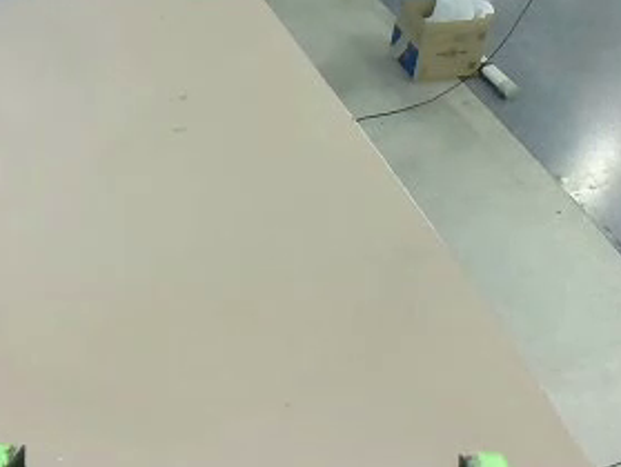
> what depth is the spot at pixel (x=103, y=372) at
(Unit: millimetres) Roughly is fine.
about 610 mm
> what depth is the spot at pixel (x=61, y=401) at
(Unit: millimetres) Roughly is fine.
about 586 mm
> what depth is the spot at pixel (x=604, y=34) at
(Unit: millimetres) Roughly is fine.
about 3064 mm
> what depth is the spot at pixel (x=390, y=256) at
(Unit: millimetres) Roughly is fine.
about 741 mm
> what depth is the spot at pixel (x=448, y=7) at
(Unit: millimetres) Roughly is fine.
about 2495 mm
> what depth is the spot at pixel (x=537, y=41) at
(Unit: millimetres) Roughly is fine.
about 2949 mm
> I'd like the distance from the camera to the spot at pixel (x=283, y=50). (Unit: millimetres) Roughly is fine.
about 975 mm
